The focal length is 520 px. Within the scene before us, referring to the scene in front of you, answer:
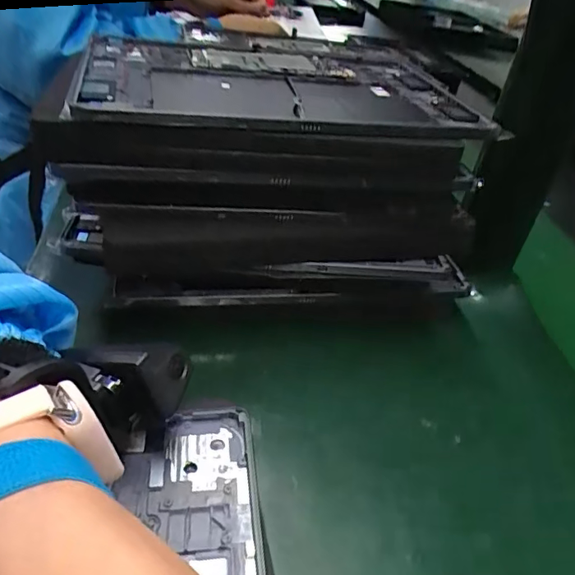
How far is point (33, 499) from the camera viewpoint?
0.465 ft

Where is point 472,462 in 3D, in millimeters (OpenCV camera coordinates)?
(110, 104, 307)

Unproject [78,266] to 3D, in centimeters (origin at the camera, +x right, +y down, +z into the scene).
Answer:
(-13.2, -1.3, 32.5)

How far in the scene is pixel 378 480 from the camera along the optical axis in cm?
29.0

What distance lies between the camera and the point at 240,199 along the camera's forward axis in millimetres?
311

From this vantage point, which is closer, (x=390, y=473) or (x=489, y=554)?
(x=489, y=554)

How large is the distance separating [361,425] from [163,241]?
0.164 meters

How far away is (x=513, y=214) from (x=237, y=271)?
0.863ft

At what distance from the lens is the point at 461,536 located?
0.266 meters

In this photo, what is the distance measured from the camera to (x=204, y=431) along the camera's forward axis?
26.2 cm

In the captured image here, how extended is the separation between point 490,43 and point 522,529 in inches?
27.88

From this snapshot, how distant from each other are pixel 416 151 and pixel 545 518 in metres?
0.221

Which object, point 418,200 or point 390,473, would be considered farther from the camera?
point 418,200

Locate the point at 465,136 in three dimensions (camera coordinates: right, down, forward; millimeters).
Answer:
(109, -92, 316)

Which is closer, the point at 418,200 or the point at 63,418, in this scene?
the point at 63,418

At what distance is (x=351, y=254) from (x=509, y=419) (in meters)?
0.153

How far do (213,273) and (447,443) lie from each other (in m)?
0.177

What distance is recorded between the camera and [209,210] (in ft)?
1.034

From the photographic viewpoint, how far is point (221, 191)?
304mm

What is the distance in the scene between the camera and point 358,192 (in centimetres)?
32.3

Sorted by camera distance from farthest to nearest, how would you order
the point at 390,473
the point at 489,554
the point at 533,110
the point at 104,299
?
the point at 533,110 > the point at 104,299 > the point at 390,473 > the point at 489,554

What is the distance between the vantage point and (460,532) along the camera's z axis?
26.8 centimetres

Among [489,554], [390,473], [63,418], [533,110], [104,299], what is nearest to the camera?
[63,418]
